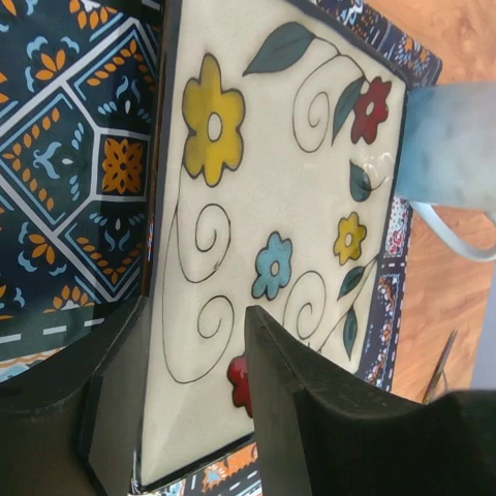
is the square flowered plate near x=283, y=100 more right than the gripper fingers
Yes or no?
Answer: Yes
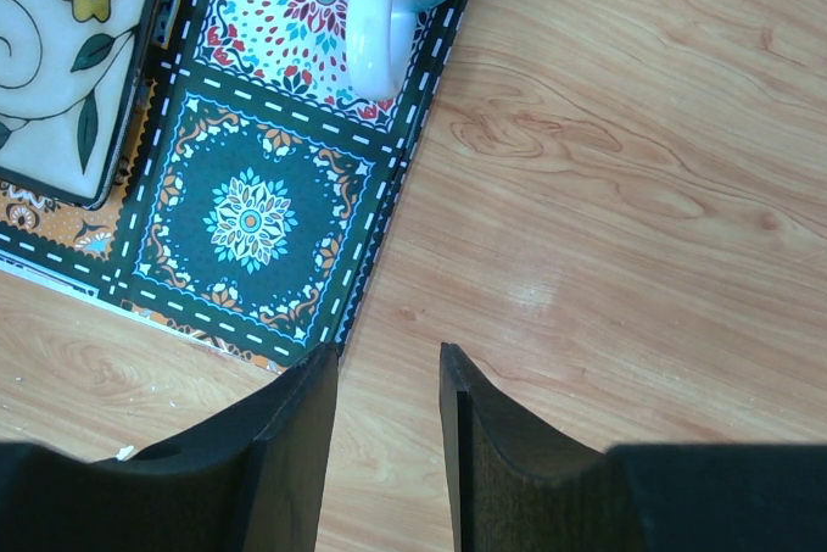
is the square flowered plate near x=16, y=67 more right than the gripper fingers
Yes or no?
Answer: No
